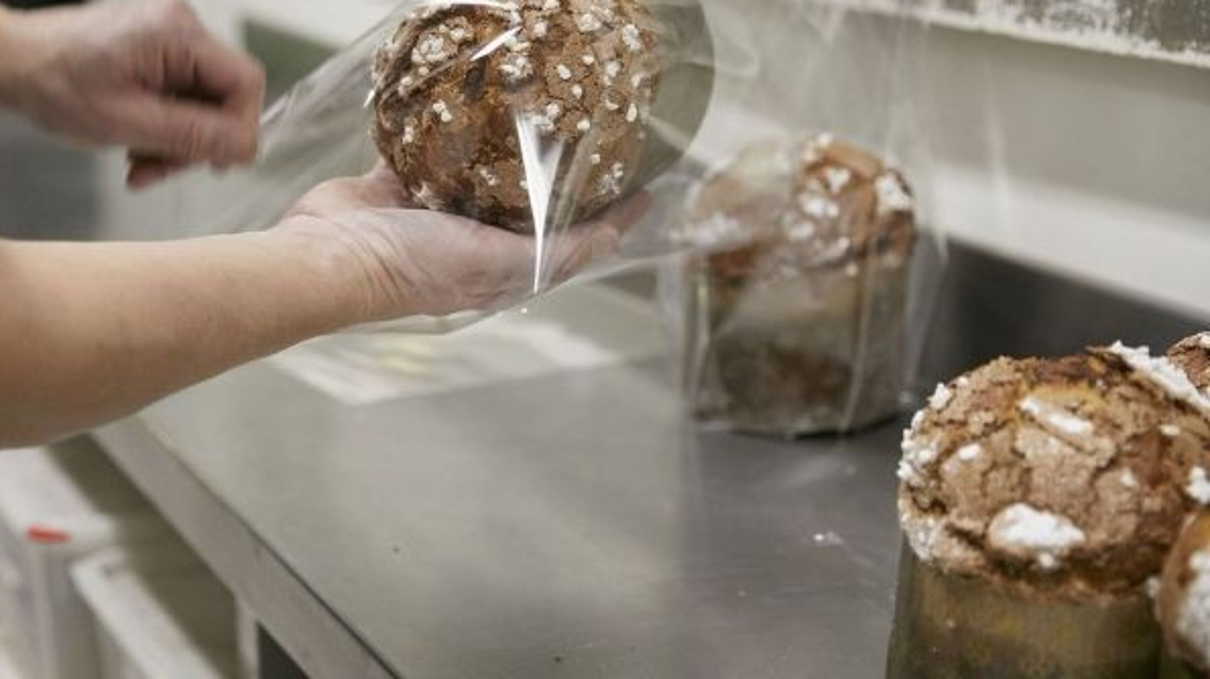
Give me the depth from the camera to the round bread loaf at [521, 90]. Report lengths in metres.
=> 1.071 metres.
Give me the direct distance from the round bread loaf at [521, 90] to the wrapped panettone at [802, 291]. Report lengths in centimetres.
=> 29.1 centimetres.
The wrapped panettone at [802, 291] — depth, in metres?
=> 1.293 metres.
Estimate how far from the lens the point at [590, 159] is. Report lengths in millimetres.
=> 1080 millimetres.
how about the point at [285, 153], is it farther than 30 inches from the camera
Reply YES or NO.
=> YES.
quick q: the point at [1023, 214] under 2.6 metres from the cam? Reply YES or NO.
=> YES.
